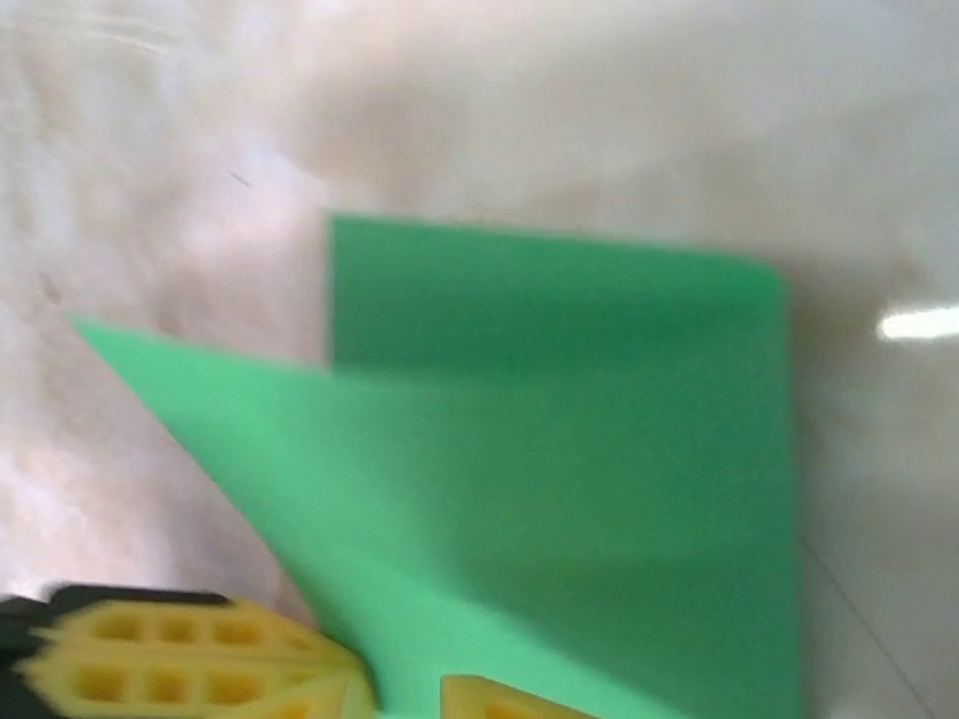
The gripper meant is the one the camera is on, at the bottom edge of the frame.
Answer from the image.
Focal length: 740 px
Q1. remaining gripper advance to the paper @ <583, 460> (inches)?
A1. 1.0 inches

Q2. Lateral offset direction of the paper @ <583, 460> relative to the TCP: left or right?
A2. right

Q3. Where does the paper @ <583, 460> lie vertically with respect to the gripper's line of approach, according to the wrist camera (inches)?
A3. 0.9 inches up

